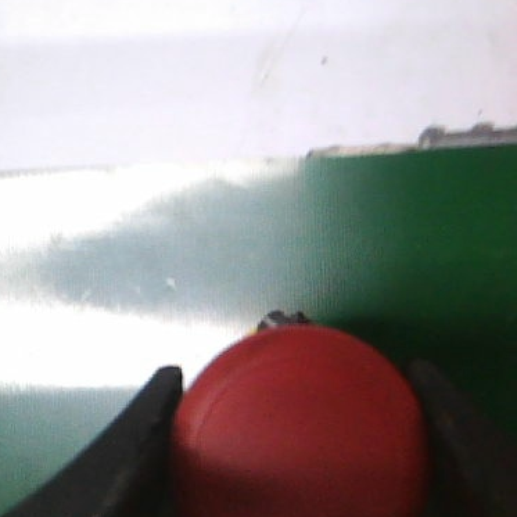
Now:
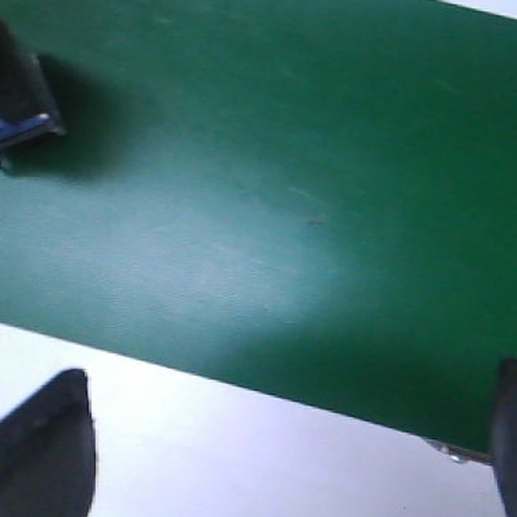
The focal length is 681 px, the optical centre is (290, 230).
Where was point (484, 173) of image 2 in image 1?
hidden
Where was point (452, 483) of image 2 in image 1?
out of view
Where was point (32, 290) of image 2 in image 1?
out of view
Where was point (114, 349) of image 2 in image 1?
out of view
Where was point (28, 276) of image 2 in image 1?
out of view
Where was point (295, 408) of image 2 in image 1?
out of view
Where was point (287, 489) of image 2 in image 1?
out of view
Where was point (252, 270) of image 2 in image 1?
out of view
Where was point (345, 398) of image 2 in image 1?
out of view
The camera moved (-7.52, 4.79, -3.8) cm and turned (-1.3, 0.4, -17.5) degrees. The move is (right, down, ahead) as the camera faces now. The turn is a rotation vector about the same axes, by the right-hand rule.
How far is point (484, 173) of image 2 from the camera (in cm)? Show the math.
Same point in image 1: hidden, so can't triangulate
Estimated depth ≈ 23.4 cm
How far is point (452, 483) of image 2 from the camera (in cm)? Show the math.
Same point in image 1: out of view, so can't triangulate
Estimated depth ≈ 28.5 cm
